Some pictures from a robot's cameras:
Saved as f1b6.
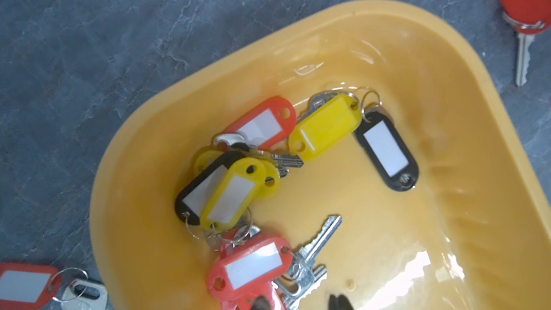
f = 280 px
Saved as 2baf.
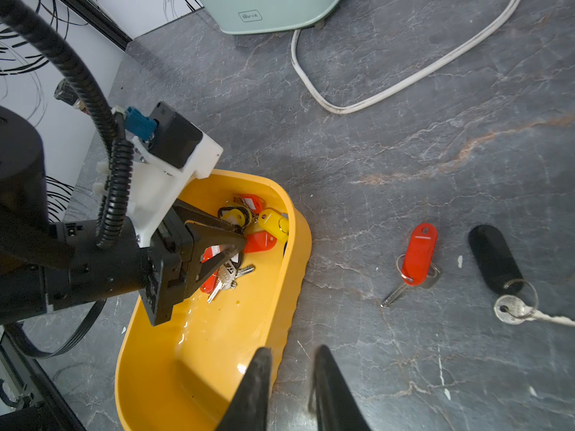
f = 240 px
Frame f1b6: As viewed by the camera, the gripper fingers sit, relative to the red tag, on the right.
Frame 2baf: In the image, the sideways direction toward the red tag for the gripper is right.
